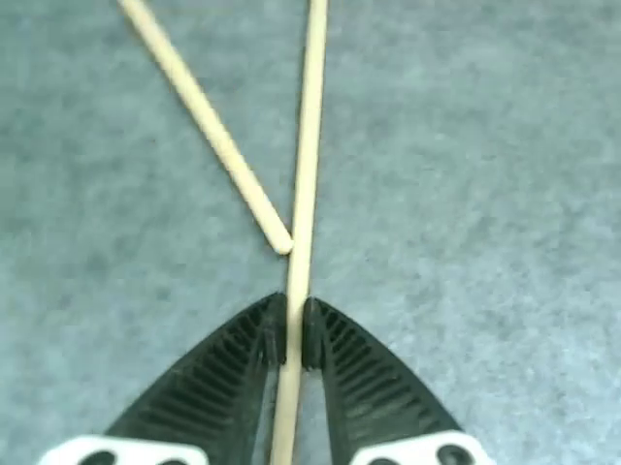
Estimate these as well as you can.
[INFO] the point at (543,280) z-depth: 5.9 inches.
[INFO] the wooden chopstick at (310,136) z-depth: 5.7 inches.
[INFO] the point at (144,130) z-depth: 5.4 inches.
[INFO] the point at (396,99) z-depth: 5.8 inches.
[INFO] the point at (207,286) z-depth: 5.3 inches.
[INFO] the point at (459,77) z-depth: 6.0 inches.
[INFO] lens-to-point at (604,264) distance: 6.0 inches.
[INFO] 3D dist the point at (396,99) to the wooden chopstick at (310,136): 1.2 inches.
